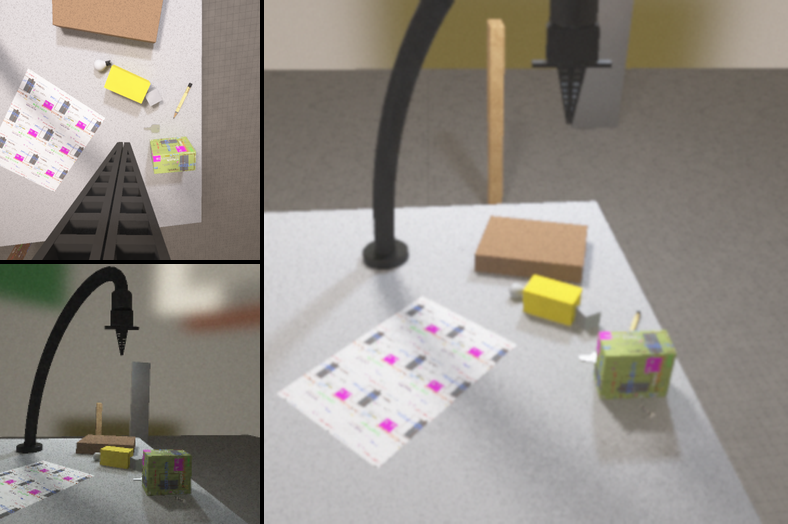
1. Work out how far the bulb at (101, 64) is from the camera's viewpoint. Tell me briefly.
Roughly 40.4 centimetres from the viewpoint.
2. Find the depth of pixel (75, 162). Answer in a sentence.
It's roughly 53.2 centimetres from the lens.
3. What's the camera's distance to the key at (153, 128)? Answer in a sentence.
Its depth is about 48.3 centimetres.
